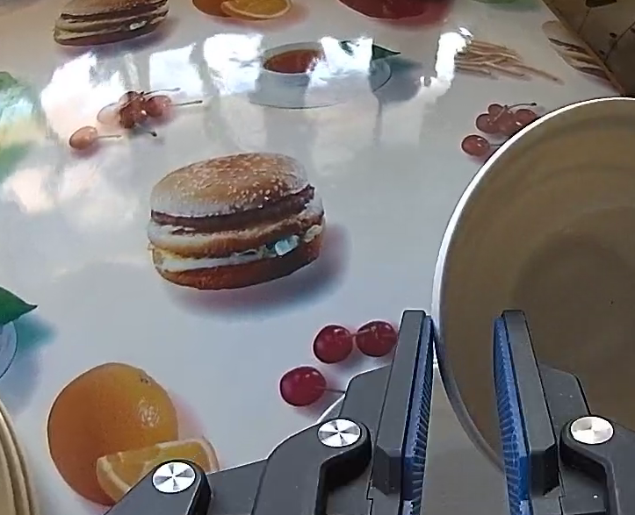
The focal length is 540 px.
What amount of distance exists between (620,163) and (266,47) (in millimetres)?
279

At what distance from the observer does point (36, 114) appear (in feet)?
1.015

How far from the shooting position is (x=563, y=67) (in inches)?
14.52

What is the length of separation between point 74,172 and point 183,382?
0.140m

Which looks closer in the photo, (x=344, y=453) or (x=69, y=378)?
(x=344, y=453)

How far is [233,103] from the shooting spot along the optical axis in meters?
0.325

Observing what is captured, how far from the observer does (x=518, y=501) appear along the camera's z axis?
70mm

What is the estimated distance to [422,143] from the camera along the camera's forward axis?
0.317 m

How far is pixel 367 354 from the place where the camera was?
0.247m

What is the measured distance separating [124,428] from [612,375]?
7.75 inches

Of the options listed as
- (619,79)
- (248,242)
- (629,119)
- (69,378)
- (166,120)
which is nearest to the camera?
(629,119)

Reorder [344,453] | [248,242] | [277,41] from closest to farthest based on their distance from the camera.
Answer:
[344,453], [248,242], [277,41]

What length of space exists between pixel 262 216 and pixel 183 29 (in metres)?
0.174

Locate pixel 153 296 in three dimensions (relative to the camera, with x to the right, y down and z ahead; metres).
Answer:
(-0.081, 0.020, 0.256)

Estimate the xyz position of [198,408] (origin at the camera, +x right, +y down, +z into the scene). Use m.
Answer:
(-0.055, 0.067, 0.231)

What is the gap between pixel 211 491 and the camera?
0.078 m

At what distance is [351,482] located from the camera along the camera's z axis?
79 millimetres

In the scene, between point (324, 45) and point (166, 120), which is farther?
point (324, 45)

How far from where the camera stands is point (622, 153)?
133 millimetres

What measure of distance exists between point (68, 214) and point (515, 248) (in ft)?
0.774

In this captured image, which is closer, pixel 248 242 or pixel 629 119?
pixel 629 119

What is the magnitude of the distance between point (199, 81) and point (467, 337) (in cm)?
26.8

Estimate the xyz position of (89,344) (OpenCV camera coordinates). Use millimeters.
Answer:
(-111, 43, 240)
